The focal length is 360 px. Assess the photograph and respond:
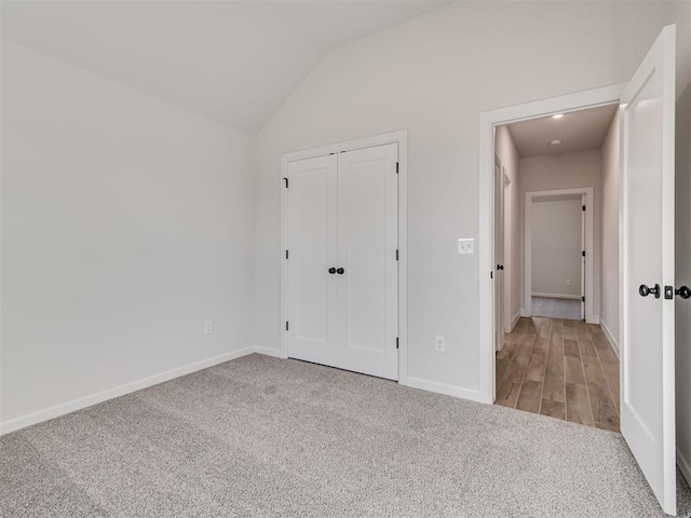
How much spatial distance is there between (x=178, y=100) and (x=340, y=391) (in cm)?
275

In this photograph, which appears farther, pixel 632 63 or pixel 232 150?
pixel 232 150

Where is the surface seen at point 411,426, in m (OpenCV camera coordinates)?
(0.41, 1.03, 2.20)

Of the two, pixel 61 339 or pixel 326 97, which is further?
pixel 326 97

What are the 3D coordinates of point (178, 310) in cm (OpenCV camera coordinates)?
(-146, 45, 312)

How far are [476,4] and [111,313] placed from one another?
3486 mm

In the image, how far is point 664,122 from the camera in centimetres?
145

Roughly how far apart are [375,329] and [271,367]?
1.06 metres

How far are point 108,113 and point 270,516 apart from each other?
9.23 ft

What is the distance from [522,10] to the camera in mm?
2410

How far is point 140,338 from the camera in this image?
2.85 metres

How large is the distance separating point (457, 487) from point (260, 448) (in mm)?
1028

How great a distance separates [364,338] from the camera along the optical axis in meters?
3.14

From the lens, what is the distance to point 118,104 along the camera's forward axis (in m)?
2.68

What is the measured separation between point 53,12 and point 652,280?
137 inches

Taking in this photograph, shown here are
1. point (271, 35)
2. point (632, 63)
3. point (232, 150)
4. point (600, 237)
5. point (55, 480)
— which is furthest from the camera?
point (600, 237)

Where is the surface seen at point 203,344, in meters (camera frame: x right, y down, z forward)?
(-1.33, 0.80, 3.34)

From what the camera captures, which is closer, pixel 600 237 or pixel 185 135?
pixel 185 135

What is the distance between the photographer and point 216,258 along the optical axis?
11.3 feet

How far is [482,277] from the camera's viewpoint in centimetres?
254

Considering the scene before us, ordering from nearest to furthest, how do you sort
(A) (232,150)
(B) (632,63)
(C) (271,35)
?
1. (B) (632,63)
2. (C) (271,35)
3. (A) (232,150)

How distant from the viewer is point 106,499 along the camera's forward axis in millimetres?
1561

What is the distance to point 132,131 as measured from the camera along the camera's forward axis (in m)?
2.77
